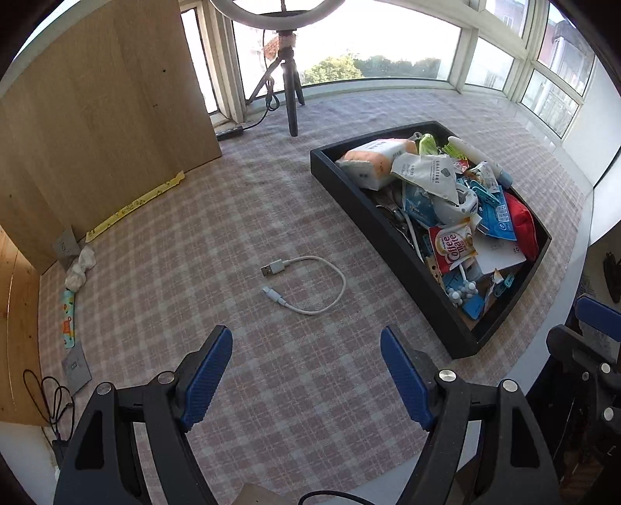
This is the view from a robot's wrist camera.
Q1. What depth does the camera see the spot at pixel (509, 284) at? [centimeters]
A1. Its depth is about 24.7 cm.

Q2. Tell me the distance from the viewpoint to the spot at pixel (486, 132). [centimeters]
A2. Somewhere near 49.3 cm.

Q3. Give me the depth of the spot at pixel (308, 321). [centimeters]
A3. It's about 26.7 cm away.

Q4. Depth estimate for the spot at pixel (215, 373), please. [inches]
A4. Close to 3.4 in.

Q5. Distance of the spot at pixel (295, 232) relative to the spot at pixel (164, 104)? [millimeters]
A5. It's about 318 mm.

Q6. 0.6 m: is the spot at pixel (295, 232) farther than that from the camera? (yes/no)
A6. No

